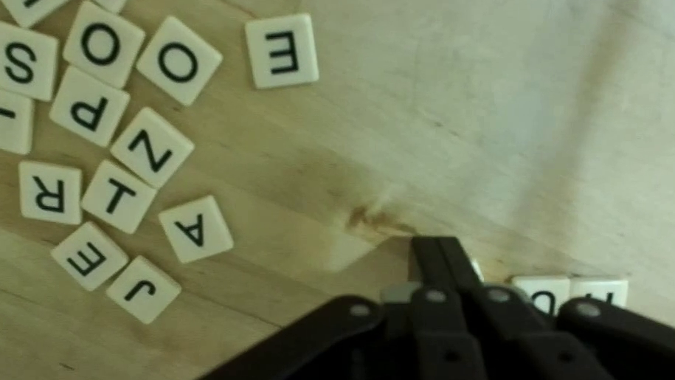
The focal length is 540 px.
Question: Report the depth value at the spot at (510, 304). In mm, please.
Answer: 124 millimetres

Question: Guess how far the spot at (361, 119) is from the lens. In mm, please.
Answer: 165 millimetres

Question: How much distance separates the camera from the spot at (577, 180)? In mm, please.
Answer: 170 millimetres

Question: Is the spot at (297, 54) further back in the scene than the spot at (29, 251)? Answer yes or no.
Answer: no

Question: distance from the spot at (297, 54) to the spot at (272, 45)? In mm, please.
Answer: 7 millimetres

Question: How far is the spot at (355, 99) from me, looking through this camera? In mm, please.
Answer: 163 millimetres

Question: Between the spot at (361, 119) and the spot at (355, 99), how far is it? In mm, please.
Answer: 6 millimetres

